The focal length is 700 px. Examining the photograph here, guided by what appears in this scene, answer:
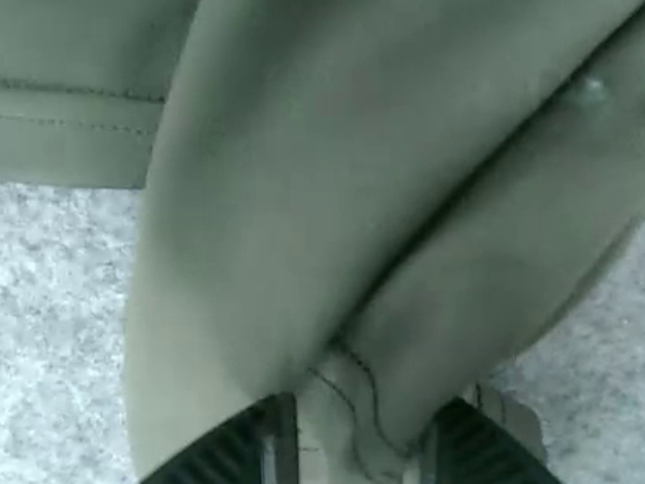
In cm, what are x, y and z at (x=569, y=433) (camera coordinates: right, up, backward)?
(6.0, -4.6, -16.7)

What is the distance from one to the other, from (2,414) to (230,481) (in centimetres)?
9.0

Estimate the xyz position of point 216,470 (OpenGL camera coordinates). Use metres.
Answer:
(-0.016, -0.035, -0.106)

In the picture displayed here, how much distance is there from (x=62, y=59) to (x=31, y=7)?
0.42 inches

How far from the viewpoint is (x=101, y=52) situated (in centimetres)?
14.3

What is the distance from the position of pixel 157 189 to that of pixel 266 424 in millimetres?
49

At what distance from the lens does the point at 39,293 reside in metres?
0.159

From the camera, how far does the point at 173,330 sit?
5.65 inches

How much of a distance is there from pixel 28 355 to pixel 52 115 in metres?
0.056

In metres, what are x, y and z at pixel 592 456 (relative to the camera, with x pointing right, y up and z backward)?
(0.067, -0.053, -0.169)

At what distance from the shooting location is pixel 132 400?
0.152m

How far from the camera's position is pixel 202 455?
109mm

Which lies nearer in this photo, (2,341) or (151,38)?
(151,38)

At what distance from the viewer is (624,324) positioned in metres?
0.158

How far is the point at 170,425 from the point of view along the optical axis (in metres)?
0.151

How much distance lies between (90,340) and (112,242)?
0.025 m

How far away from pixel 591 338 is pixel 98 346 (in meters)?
0.114

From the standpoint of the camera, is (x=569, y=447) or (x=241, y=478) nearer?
(x=241, y=478)

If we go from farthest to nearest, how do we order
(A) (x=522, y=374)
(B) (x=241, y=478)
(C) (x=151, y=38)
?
(A) (x=522, y=374), (C) (x=151, y=38), (B) (x=241, y=478)

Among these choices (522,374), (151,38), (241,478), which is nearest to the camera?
(241,478)

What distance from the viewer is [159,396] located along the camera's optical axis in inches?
5.87

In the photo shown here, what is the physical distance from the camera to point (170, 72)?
0.144 metres

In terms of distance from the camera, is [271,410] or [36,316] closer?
[271,410]
